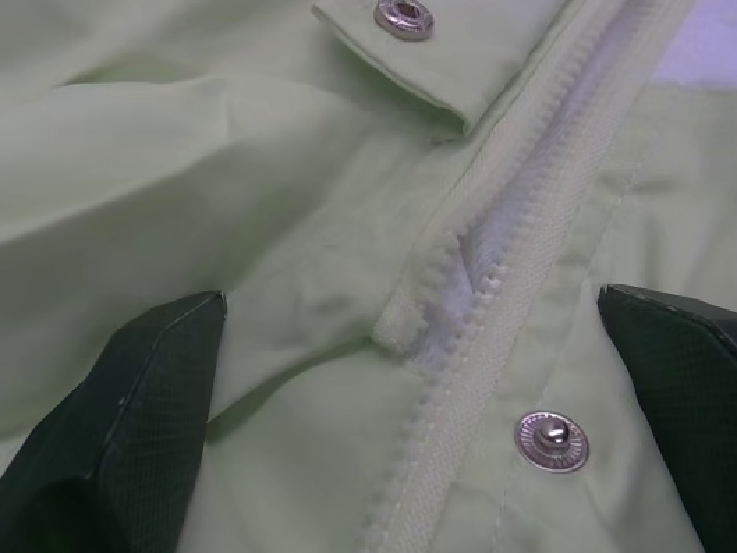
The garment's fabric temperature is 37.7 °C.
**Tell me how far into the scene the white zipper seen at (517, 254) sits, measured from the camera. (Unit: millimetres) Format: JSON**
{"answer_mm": 104}

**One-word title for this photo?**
Fastenings

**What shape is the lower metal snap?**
Round, with a raised center

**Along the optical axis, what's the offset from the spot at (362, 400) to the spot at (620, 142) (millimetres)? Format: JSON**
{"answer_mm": 26}

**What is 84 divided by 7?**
12

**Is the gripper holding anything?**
The gripper's jaws are open and don't appear to be holding anything, with pale green fabric in view between them.

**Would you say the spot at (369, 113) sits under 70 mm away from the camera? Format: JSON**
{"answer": false}

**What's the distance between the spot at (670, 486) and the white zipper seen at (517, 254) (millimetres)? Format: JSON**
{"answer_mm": 45}

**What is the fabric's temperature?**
37.7 °C

